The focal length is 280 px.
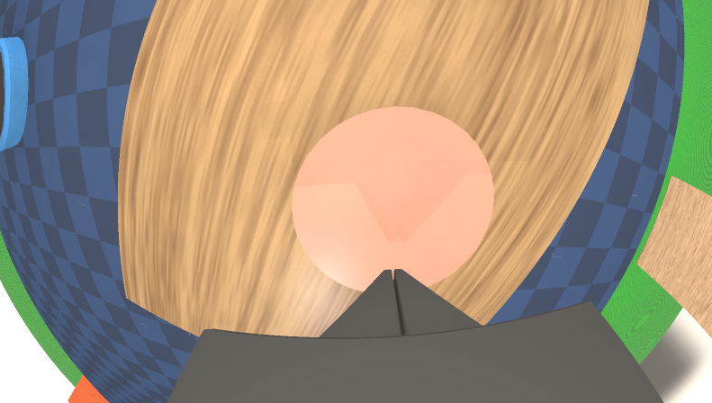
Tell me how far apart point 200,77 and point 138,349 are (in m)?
0.244

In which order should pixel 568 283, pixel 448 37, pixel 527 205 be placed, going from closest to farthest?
pixel 448 37, pixel 527 205, pixel 568 283

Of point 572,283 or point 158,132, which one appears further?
point 572,283

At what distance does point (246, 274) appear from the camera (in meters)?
0.132

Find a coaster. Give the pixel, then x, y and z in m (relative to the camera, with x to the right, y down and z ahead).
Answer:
(392,197), at (0.015, -0.002, 0.112)

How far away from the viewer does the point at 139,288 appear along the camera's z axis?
13.9cm

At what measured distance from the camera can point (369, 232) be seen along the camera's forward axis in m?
0.118

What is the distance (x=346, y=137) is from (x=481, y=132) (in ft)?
0.186

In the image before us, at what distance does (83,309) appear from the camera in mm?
157

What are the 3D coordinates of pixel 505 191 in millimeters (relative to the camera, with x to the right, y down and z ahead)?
(70, -5, 116)

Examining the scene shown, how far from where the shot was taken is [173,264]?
0.130 m

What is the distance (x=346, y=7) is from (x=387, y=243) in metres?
0.099

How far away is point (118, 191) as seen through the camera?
4.41 inches

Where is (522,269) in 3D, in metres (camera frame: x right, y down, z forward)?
(0.095, 0.039, 0.135)

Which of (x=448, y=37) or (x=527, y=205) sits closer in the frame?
(x=448, y=37)

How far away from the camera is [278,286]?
13.5 cm

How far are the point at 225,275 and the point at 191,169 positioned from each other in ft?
0.193

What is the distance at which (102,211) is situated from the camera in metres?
0.117
